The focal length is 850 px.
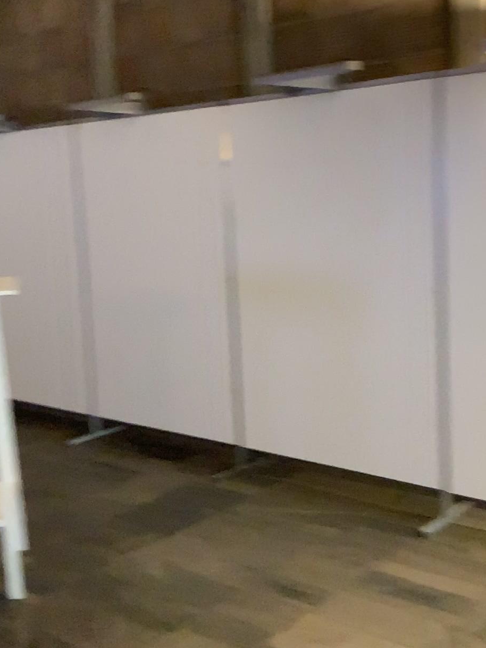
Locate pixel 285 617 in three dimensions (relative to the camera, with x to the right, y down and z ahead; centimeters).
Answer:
(15, 103, 301)

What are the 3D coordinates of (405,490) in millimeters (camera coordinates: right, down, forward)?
(783, 799, 4078)

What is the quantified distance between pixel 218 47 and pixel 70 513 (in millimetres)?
2549

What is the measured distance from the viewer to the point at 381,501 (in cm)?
399

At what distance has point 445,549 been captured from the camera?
11.4ft

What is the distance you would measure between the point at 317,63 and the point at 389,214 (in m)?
0.96

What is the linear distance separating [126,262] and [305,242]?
1.31 m

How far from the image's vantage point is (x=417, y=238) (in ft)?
12.0

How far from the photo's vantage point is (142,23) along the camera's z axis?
491cm

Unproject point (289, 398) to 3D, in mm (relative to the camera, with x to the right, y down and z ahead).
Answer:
(238, 376, 4300)

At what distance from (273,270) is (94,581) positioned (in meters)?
1.71

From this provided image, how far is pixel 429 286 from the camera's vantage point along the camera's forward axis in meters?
3.66

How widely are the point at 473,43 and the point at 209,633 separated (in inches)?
102

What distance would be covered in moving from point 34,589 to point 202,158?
89.6 inches

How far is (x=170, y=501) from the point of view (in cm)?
415

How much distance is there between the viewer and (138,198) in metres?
4.79

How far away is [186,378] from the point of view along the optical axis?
478 cm

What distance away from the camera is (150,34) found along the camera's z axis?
489 cm
